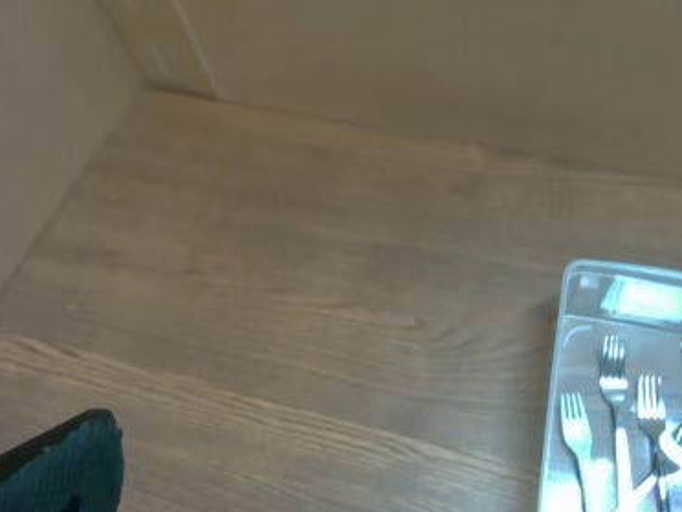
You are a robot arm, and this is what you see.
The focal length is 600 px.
| front-most of the spot at (679, 52), the spot at (596, 197) | the spot at (679, 52) |
| the spot at (15, 347) depth (from camera) | 695 millimetres |
| the spot at (433, 37) camera distance | 617 millimetres |
| estimated depth of the spot at (391, 74) | 684 millimetres |
